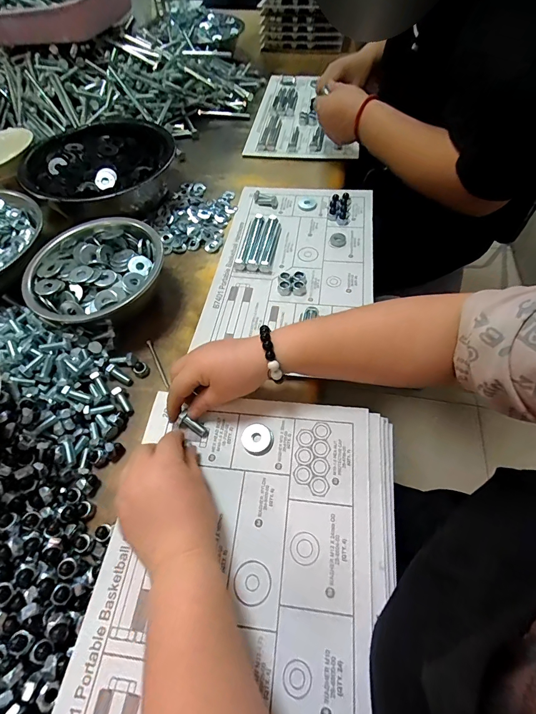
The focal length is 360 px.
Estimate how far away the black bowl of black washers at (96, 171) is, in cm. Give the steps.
Edges: (17, 174), (174, 158)
Physical size ~ 26.7 cm
Size in the image = sqrt((174 - 17)**2 + (174 - 158)**2) = 158 px
Distance = focal length * physical size / size in the image = 360 * 26.7 / 158 = 60.8 cm
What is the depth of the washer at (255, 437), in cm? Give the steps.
Edges: (240, 439), (273, 439)
Physical size ~ 3.3 cm
Size in the image = 273 - 240 = 33 px
Distance = focal length * physical size / size in the image = 360 * 3.3 / 33 = 36.0 cm
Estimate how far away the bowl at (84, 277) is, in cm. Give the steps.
Edges: (24, 271), (161, 270)
Physical size ~ 18.2 cm
Size in the image = sqrt((161 - 24)**2 + (271 - 270)**2) = 137 px
Distance = focal length * physical size / size in the image = 360 * 18.2 / 137 = 47.8 cm
